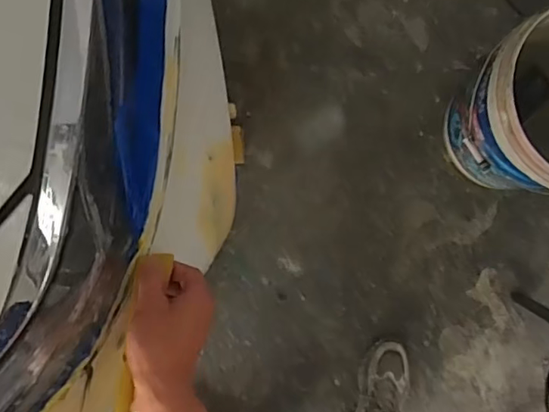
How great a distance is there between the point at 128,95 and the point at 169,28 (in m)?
0.085

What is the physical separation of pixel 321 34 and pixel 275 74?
0.436 feet

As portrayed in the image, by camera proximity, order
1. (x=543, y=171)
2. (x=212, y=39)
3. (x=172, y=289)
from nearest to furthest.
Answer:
(x=172, y=289), (x=212, y=39), (x=543, y=171)

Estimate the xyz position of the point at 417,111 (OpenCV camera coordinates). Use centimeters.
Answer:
(30.7, -20.2, 109.4)

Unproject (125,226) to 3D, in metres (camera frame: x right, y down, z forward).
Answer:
(-0.129, 0.018, 0.475)

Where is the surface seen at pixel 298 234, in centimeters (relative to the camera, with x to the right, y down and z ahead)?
(5.2, 6.1, 112.2)

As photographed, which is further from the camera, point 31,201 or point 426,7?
point 426,7

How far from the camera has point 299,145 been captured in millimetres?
1117

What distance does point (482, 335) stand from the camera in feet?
3.692

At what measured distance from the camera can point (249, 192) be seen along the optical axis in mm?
1113

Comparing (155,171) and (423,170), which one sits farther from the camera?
(423,170)

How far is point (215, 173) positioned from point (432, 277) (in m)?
0.662

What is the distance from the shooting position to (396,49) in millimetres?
1103

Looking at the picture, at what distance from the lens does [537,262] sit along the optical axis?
1116mm

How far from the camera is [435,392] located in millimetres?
1115

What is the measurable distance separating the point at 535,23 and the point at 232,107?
593 millimetres

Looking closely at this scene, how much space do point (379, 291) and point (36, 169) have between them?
2.828 ft

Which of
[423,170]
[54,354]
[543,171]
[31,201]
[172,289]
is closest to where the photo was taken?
[31,201]

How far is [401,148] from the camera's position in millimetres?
1085

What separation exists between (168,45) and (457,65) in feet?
2.509

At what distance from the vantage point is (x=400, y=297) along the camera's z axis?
3.673 ft

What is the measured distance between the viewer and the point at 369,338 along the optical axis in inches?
44.28

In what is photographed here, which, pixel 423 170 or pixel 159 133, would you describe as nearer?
pixel 159 133
